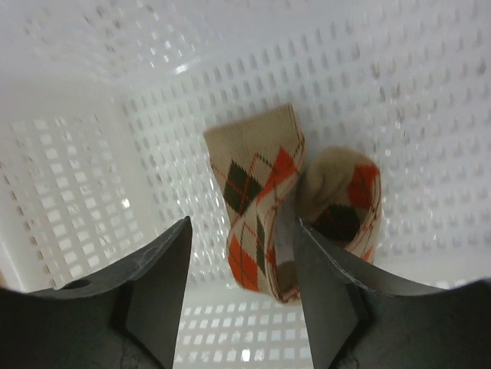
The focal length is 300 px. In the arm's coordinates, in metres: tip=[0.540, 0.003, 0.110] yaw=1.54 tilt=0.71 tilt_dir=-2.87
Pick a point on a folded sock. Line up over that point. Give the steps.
Folded sock: pixel (257, 185)
Going straight down, the gripper lands at: (260, 201)
Gap right in the image ≈ -0.008 m
Gap up in the image ≈ 0.005 m
Image right, in the arm's axes = (cos(yaw), sin(yaw)) = (cos(1.54), sin(1.54)) = (0.031, 1.000)
Image up, in the arm's axes = (-sin(yaw), cos(yaw)) = (-1.000, 0.031)
Move = gap right × image right + gap up × image up = -0.008 × (0.031, 1.000) + 0.005 × (-1.000, 0.031) = (-0.005, -0.008) m
New position = tip + move = (0.540, 0.003) + (-0.005, -0.008) = (0.535, -0.005) m
Length of the move = √((-0.005)² + (-0.008)²) = 0.009 m
Lined up before the move (within 0.02 m)? 0.009 < 0.02, so yes
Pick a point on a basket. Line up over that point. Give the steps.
Basket: pixel (77, 154)
Going straight down, the gripper lands at: (260, 201)
Gap right in the image ≈ -0.139 m
Gap up in the image ≈ 0.030 m
Image right, in the arm's axes = (cos(yaw), sin(yaw)) = (cos(1.54), sin(1.54)) = (0.031, 1.000)
Image up, in the arm's axes = (-sin(yaw), cos(yaw)) = (-1.000, 0.031)
Move = gap right × image right + gap up × image up = -0.139 × (0.031, 1.000) + 0.030 × (-1.000, 0.031) = (-0.034, -0.138) m
New position = tip + move = (0.540, 0.003) + (-0.034, -0.138) = (0.506, -0.135) m
Length of the move = √((-0.034)² + (-0.138)²) = 0.142 m
Lined up before the move (within 0.02 m)? 0.142 ≥ 0.02, so no
